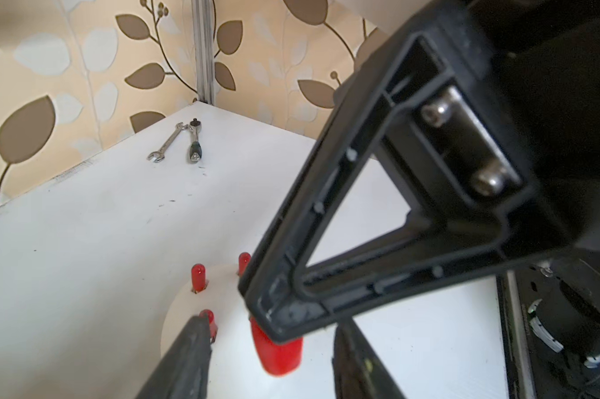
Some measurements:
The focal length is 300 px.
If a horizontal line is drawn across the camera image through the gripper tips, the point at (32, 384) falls below it.
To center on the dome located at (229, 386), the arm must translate left.
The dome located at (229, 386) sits 22.3 centimeters from the camera.
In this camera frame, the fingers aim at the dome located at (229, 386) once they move down.
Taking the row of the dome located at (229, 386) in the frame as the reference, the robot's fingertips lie above it.
